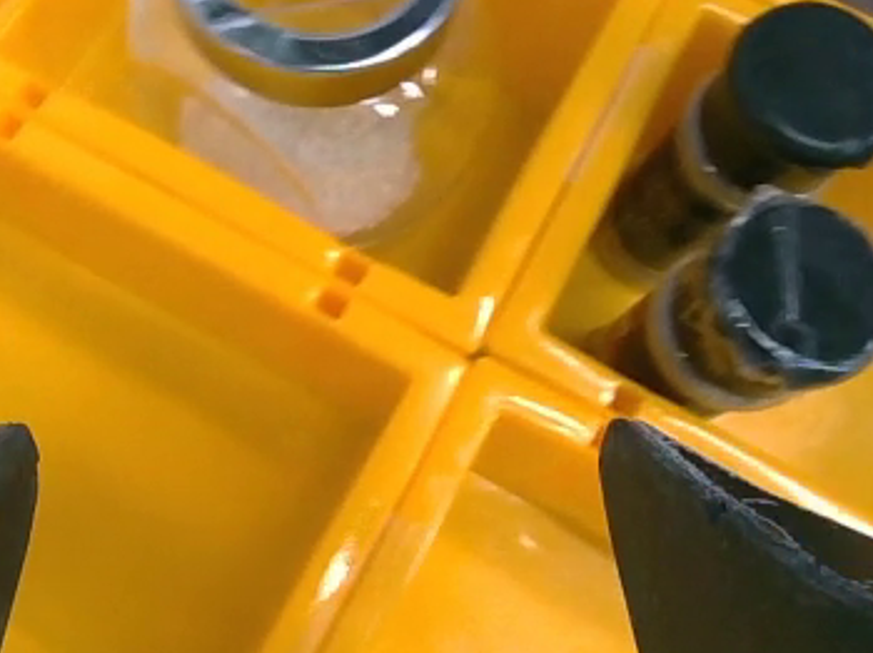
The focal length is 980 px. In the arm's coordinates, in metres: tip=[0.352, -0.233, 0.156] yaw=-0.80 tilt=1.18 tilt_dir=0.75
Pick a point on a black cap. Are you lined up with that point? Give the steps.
Black cap: pixel (809, 90)
Going straight down, the gripper lands at: (303, 536)
Offset right in the image: about 0.111 m
Offset up in the image: about 0.087 m
Image right, in the arm's axes = (cos(yaw), sin(yaw)) = (cos(-0.80), sin(-0.80)) = (0.697, -0.717)
Image up, in the arm's axes = (-sin(yaw), cos(yaw)) = (0.717, 0.697)
Move = offset right * image right + offset up * image up = 0.111 * (0.697, -0.717) + 0.087 * (0.717, 0.697) = (0.140, -0.019) m
Target = tip + move = (0.352, -0.233) + (0.140, -0.019) = (0.492, -0.252) m
Length of the move = sqrt(0.140^2 + (-0.019)^2) = 0.141 m
Lined up (within 0.02 m)? 0.141 >= 0.02, so no
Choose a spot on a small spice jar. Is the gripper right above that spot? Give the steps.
Small spice jar: pixel (771, 315)
Going straight down, the gripper lands at: (303, 536)
Offset right in the image: about 0.095 m
Offset up in the image: about 0.035 m
Image right, in the arm's axes = (cos(yaw), sin(yaw)) = (cos(-0.80), sin(-0.80)) = (0.697, -0.717)
Image up, in the arm's axes = (-sin(yaw), cos(yaw)) = (0.717, 0.697)
Move = offset right * image right + offset up * image up = 0.095 * (0.697, -0.717) + 0.035 * (0.717, 0.697) = (0.091, -0.044) m
Target = tip + move = (0.352, -0.233) + (0.091, -0.044) = (0.443, -0.277) m
Length of the move = sqrt(0.091^2 + (-0.044)^2) = 0.101 m
Lined up (within 0.02 m)? 0.101 >= 0.02, so no
